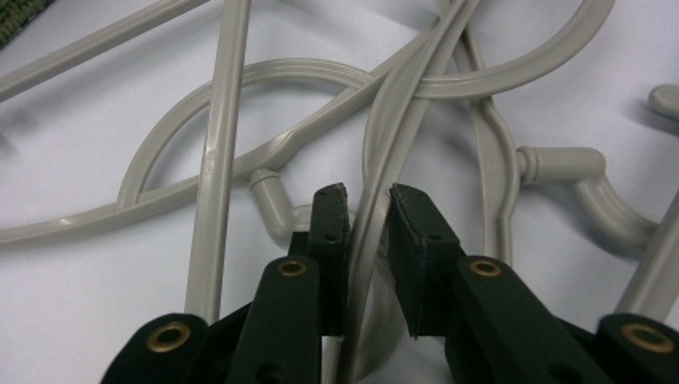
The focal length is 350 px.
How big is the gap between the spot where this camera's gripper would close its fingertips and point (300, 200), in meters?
0.038

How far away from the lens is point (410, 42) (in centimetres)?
15.3

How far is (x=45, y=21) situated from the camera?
20.3cm

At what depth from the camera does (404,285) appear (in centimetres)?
8.2

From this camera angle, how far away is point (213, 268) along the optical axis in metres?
0.090

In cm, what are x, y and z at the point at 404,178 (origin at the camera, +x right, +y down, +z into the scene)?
(2.6, -0.5, 13.8)

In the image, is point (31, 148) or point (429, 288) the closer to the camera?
point (429, 288)

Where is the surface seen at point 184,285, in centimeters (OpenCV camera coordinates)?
(-6.1, 3.7, 13.8)

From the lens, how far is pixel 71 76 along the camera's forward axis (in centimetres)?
18.6

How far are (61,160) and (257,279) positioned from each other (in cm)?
12.0

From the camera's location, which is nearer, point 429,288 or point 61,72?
point 429,288

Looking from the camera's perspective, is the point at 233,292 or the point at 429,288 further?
the point at 233,292

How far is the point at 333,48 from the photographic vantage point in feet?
0.538

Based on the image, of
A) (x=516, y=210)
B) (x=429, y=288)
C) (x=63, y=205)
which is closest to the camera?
(x=429, y=288)

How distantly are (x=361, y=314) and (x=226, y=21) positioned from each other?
0.120 m

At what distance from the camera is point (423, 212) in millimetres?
83

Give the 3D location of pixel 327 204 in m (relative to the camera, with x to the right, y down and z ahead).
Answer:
(-0.003, 0.003, 0.091)

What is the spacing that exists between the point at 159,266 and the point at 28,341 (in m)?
0.061

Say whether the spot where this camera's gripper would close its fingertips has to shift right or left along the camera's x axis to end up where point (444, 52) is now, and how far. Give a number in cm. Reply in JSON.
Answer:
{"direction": "right", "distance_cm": 2.4}

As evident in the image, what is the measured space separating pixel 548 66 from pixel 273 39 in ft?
0.401

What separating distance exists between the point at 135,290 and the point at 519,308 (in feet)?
0.465

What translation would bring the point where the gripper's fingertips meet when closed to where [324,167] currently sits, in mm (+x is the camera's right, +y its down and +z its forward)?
(-15, -17, 33)

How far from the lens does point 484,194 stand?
0.398ft

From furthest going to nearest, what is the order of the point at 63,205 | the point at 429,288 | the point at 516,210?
the point at 63,205 > the point at 516,210 > the point at 429,288

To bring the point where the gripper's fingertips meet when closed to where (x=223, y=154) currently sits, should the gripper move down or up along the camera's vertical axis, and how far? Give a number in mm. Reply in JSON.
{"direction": "up", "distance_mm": 19}

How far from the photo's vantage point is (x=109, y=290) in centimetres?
14.2

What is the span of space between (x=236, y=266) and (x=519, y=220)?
109 millimetres
